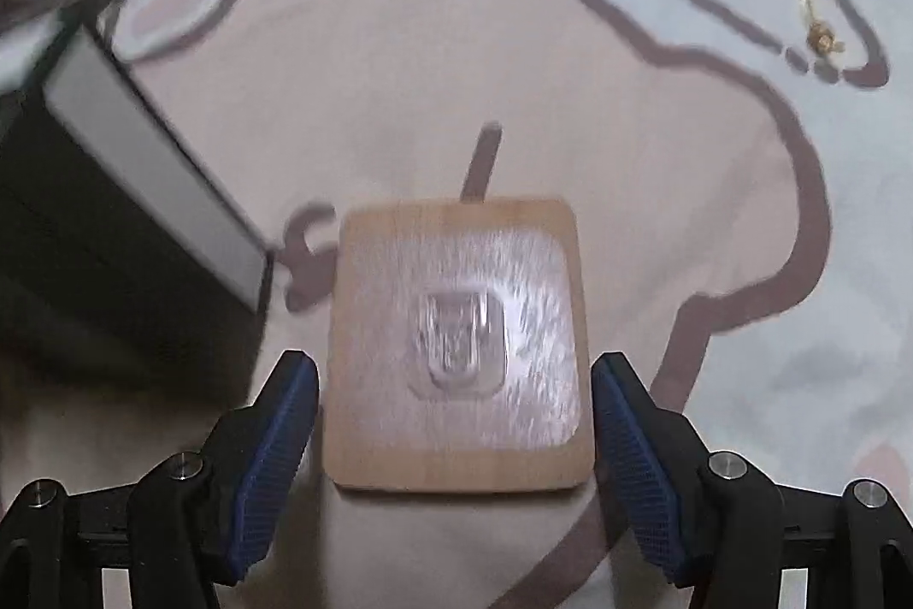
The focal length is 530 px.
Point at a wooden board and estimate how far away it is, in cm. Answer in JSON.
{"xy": [458, 354], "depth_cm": 11.1}
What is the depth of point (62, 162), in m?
0.073
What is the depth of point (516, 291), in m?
0.115
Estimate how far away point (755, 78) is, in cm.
16.3
